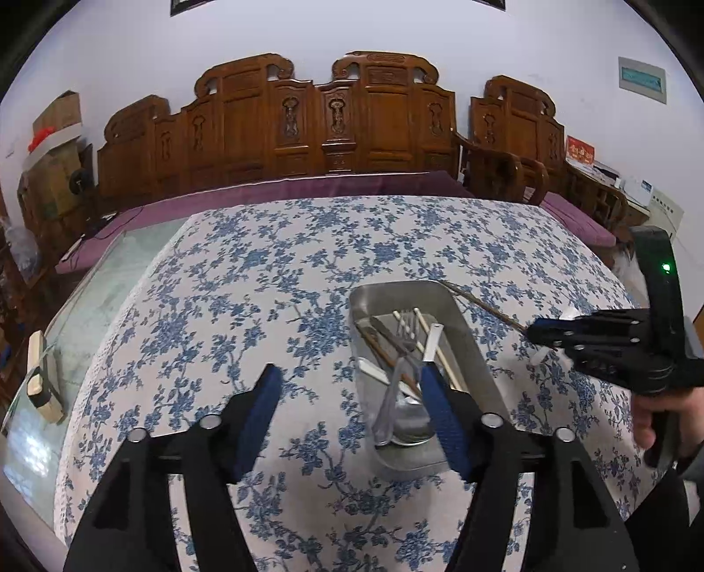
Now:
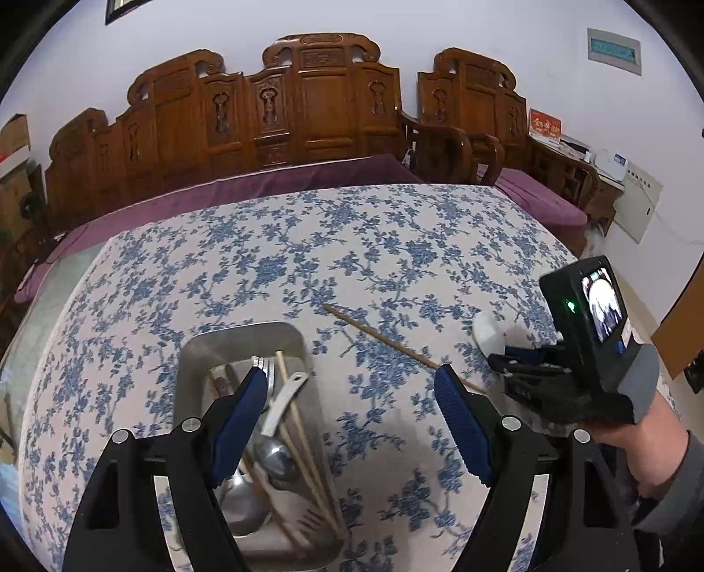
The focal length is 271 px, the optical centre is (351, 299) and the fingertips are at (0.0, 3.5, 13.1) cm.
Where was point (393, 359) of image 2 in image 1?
[495, 320]
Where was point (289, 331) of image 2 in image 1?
[435, 289]
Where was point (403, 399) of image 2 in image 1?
[507, 346]
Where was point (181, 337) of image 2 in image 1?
[317, 296]
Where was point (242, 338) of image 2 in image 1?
[393, 293]
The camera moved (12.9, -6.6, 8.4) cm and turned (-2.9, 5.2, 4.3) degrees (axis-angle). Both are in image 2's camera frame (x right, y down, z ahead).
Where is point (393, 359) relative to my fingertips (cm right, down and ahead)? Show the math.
Same point in image 1: (495, 320)
Lens distortion: too large to triangulate
Depth by eye ≈ 27.7 cm
Right of the camera ≈ 4.4 cm
Down from the camera ≈ 6.3 cm
Offset = (right, down, depth) − fingertips = (4.4, 6.3, 27.7) − (0.0, 3.5, 13.1) = (4.4, 2.8, 14.6) cm
Between the fingers? no
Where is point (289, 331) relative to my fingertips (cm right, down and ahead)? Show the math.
Same point in image 1: (435, 289)
Lens distortion: small
Corrected for the turn = (435, 289) rotated by (2.9, -5.2, -4.3) degrees = (408, 270)
Disparity in x = 408 − 289 = 119 px
Pixels from centre = 408 − 351 = 57 px
Depth = (focal length × move right − pixels from centre × move ahead) ÷ disparity = (271 × 12.9 − 57 × 8.4) ÷ 119 = (3495.9 − 478.8) ÷ 119 = 3017.1 ÷ 119 = 25.4 cm
Right of the camera = (x − centre x) × depth ÷ focal length = (289 − 351) × 25.4 ÷ 271 = -5.8 cm
Down from the camera = (y − centre y) × depth ÷ focal length = (331 − 299) × 25.4 ÷ 271 = 3.0 cm
Offset = (right, down, depth) − fingertips = (-5.8, 3.0, 25.4) − (0.0, 3.5, 13.1) = (-5.8, -0.5, 12.3) cm
Between the fingers? no
